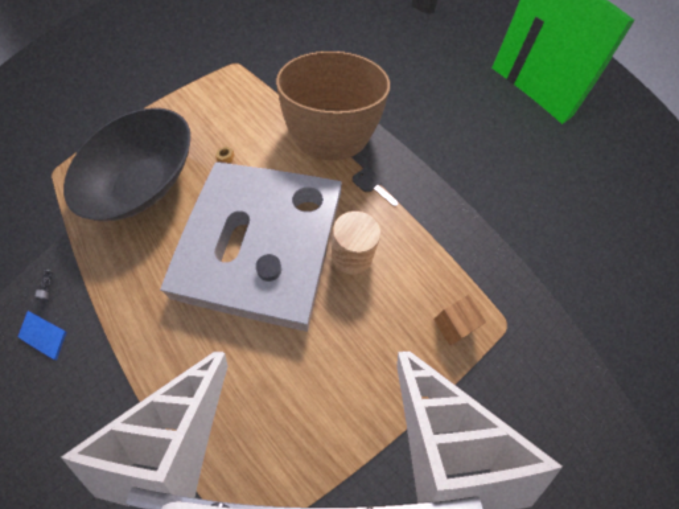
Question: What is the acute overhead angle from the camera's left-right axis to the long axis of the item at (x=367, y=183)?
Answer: approx. 47 degrees

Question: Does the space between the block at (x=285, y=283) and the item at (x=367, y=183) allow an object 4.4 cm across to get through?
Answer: no

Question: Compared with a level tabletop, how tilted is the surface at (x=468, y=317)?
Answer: approx. 0 degrees

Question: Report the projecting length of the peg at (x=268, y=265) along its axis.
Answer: approx. 0.9 cm

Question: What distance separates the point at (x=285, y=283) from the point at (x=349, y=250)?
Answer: approx. 6.1 cm

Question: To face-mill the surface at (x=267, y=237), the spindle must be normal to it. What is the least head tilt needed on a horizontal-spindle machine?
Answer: approx. 90 degrees

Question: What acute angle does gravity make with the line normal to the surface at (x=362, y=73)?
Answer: approx. 86 degrees

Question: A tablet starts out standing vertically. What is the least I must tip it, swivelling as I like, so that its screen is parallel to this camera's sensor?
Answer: approx. 63 degrees

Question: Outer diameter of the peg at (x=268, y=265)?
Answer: approx. 2.2 cm

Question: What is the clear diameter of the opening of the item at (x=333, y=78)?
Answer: approx. 11.5 cm

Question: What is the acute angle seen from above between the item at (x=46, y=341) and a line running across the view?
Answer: approx. 15 degrees

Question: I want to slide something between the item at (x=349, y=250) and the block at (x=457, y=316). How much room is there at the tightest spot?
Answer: approx. 7.9 cm

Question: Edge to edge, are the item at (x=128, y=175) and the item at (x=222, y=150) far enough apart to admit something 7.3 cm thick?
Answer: no

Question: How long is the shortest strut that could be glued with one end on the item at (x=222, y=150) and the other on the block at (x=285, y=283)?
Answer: approx. 1.8 cm

